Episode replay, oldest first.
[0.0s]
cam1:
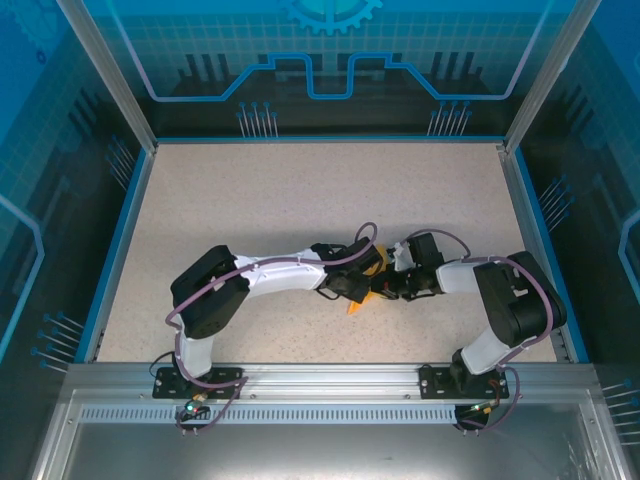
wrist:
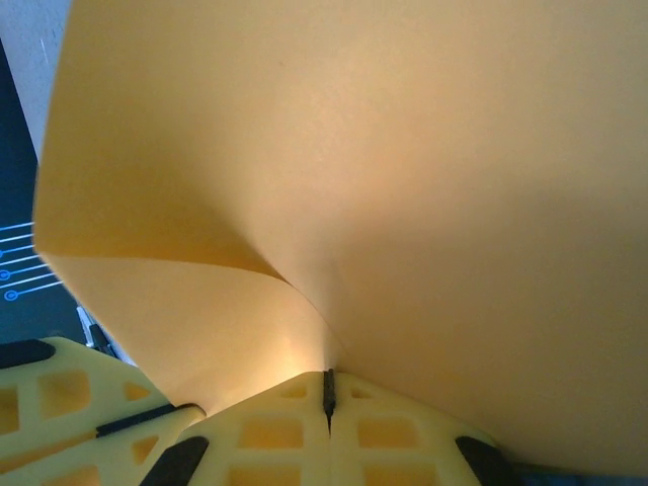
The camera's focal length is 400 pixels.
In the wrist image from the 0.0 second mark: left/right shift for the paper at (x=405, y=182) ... right by 0.4 in
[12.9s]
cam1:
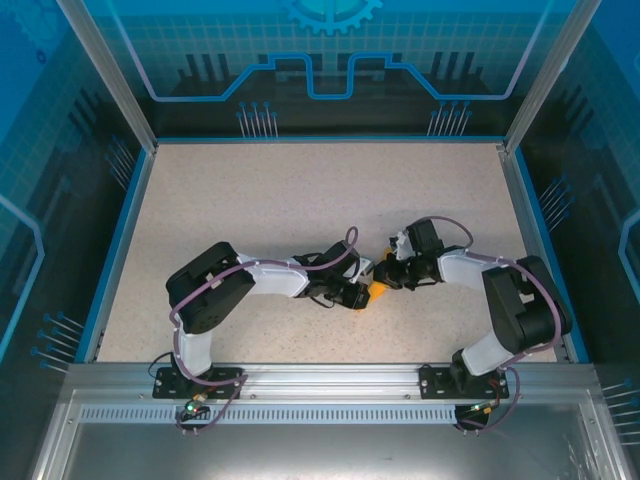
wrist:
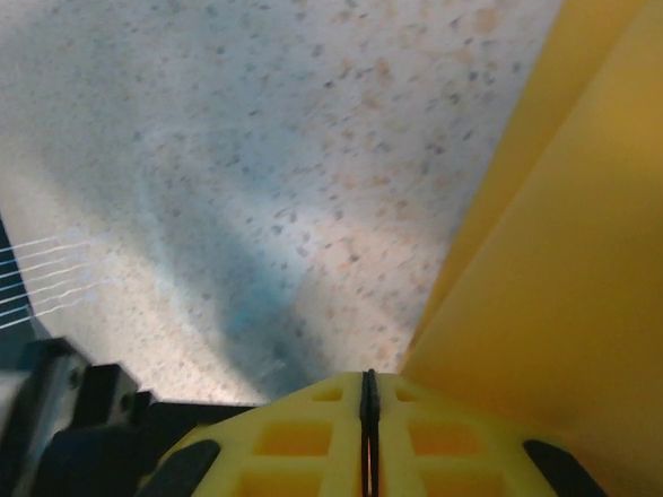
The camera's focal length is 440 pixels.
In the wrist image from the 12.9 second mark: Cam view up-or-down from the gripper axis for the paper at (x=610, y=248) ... up
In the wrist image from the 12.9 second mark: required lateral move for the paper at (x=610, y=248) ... right
